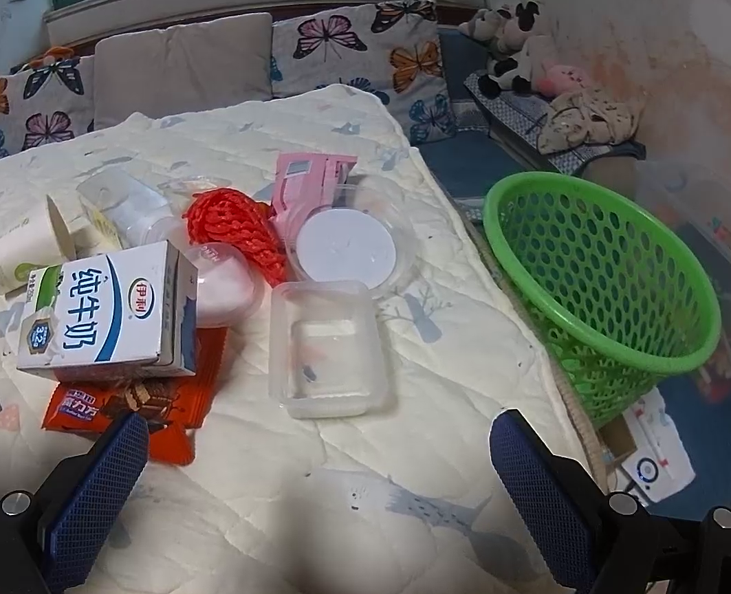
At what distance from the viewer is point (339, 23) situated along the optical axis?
3.571ft

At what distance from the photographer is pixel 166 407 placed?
0.661 feet

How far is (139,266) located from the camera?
0.19 meters

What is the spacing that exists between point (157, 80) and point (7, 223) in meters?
0.87

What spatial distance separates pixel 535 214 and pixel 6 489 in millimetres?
535

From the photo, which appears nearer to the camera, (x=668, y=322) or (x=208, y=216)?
(x=208, y=216)

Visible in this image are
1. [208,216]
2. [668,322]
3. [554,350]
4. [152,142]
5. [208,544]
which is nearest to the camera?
[208,544]

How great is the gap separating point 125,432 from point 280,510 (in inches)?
4.65

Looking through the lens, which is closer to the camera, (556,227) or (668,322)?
(668,322)

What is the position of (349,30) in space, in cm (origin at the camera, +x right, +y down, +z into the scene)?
(-2.8, -80.1, 109.8)

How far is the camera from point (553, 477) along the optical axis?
0.259ft

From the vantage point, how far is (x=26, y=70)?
896 millimetres

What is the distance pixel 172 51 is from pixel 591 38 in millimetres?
1277

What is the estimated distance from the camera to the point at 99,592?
0.14 m

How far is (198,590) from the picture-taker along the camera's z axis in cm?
14.7

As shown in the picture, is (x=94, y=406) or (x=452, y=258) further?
(x=452, y=258)

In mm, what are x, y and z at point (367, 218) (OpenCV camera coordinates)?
(2, -61, 326)

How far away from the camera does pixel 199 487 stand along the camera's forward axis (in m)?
0.19

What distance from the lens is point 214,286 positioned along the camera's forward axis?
0.980ft

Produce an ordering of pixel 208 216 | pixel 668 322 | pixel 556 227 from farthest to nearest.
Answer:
1. pixel 556 227
2. pixel 668 322
3. pixel 208 216

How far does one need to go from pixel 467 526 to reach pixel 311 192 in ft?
0.86

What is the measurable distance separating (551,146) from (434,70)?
48.7 cm

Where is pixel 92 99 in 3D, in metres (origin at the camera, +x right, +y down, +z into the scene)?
(-0.844, -0.633, 1.028)
